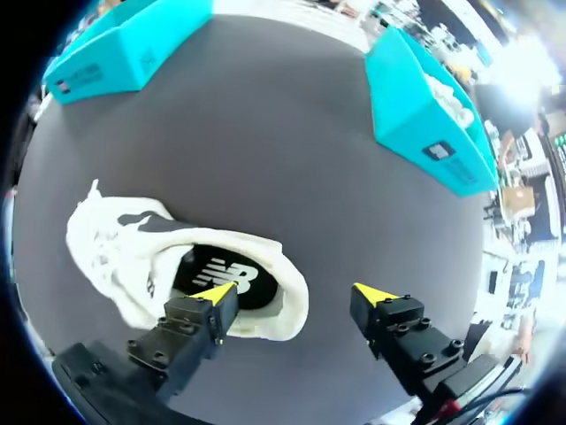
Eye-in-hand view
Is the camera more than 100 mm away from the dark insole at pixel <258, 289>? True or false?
True

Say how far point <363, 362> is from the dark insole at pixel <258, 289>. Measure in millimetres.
That's roughly 245 mm.

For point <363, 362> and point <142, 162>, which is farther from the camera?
Probably point <363, 362>.

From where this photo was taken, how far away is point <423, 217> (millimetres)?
Depth: 301 mm.

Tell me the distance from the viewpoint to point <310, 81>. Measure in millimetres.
Estimated at 258 mm.

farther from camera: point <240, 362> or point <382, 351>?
I think point <240, 362>.

